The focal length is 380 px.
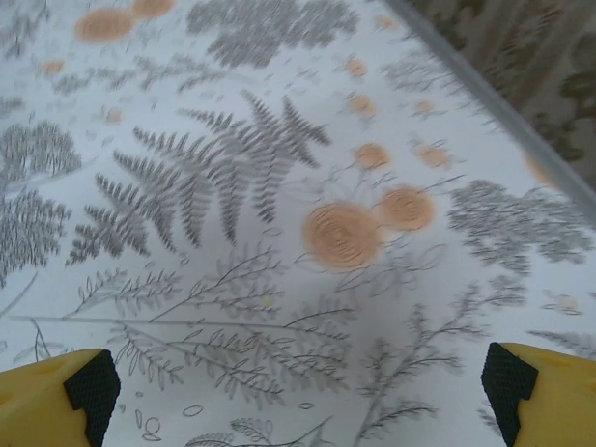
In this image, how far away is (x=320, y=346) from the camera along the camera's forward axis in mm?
172

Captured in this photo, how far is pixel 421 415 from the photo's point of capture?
0.160 metres

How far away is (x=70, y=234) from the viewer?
193 millimetres

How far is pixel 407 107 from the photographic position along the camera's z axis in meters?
0.247

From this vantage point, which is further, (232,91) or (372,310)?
(232,91)

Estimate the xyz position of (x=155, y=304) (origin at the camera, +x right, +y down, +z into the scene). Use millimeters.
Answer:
(-68, 38, 177)

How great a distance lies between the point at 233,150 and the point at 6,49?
0.604 ft

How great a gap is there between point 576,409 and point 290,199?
6.27 inches

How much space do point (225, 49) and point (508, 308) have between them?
24.2cm

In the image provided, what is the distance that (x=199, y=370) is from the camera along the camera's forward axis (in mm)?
164

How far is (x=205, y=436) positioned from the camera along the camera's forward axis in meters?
0.152

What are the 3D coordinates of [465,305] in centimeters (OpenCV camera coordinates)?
(8.2, 4.0, 18.4)

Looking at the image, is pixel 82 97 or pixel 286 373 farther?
pixel 82 97

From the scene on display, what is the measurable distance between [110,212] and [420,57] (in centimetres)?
23.4

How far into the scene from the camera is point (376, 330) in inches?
6.94

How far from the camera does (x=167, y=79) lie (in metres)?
0.250

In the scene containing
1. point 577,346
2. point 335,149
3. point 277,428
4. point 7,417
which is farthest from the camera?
point 335,149

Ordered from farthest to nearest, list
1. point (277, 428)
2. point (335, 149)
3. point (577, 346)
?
point (335, 149) → point (577, 346) → point (277, 428)

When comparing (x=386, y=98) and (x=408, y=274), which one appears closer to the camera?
(x=408, y=274)

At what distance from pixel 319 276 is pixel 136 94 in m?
0.169

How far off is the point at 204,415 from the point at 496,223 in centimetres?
17.6

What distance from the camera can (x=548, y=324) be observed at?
181 millimetres

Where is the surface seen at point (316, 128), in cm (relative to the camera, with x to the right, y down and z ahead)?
(1.1, -5.9, 23.5)
